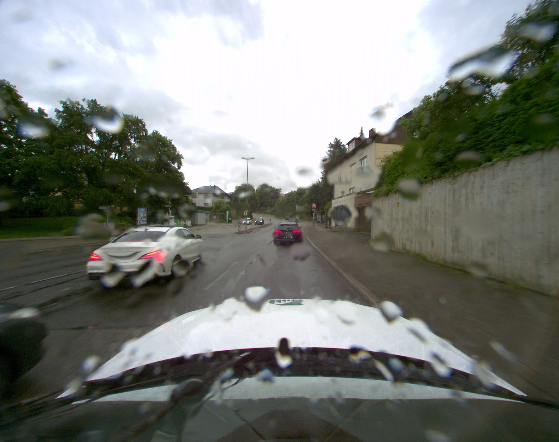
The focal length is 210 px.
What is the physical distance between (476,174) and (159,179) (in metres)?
41.9

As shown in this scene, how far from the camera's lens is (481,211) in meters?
5.15

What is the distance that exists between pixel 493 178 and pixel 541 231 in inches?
59.7

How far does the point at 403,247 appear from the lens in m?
8.58

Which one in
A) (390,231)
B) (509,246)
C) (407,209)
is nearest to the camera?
(509,246)

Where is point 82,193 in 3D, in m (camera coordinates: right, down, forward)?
(-24.97, -3.24, 25.98)

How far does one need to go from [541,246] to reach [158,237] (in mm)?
7877

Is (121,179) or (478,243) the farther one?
(121,179)

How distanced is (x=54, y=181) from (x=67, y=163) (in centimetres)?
298

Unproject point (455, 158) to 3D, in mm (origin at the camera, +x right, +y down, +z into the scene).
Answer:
(5184, -1810, 6313)

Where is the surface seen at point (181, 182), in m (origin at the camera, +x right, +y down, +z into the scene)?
(-18.22, -6.60, 37.50)

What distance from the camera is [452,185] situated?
6.10 metres

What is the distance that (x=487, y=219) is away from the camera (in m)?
4.99

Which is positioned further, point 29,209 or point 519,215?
point 29,209

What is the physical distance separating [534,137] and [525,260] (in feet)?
8.25

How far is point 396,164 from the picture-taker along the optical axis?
1041cm

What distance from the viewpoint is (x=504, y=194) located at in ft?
15.1

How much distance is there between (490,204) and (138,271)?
327 inches

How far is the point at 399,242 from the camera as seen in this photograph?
29.5 feet

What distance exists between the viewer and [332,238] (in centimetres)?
1612

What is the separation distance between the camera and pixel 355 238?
15013 mm

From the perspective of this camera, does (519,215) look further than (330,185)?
No

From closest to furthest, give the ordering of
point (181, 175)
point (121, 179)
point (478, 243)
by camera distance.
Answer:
point (478, 243) < point (121, 179) < point (181, 175)
